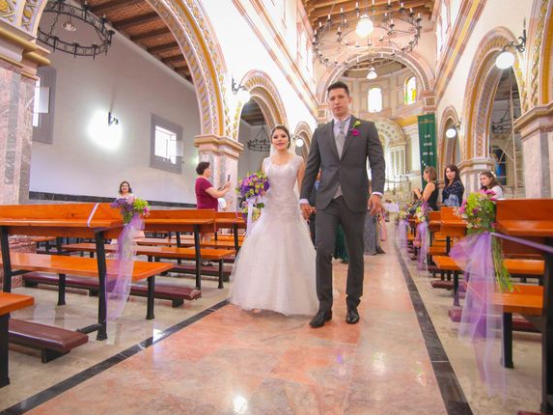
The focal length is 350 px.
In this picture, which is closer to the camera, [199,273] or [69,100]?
[199,273]

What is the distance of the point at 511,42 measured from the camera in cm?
628

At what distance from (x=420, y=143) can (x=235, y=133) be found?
373 inches

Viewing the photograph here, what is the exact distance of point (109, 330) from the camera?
8.03 ft

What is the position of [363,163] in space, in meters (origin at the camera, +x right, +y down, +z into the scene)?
(0.65, -0.33, 2.65)

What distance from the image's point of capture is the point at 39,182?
684 centimetres

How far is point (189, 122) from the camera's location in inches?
481

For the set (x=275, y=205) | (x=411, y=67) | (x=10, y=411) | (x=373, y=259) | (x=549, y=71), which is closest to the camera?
(x=10, y=411)

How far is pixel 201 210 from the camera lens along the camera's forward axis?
3560mm

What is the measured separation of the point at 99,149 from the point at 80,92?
53.6 inches

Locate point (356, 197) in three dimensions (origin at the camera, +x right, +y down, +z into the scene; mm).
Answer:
(584, -76, 2589)

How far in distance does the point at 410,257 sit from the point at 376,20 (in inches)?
472

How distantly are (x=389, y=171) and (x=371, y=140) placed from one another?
17.3 m

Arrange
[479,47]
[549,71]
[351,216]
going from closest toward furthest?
[351,216] < [549,71] < [479,47]

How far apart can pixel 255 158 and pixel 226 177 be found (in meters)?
10.7

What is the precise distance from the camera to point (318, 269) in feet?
8.62

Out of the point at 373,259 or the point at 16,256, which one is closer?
the point at 16,256

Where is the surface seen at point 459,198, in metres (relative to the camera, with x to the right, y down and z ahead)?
(2.57, -0.13, 5.02)

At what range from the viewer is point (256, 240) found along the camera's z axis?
3049mm

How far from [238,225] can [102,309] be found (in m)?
2.45

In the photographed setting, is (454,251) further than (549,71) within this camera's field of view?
No

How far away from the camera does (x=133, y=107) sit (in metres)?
9.54

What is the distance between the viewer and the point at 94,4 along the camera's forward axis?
7.80 meters
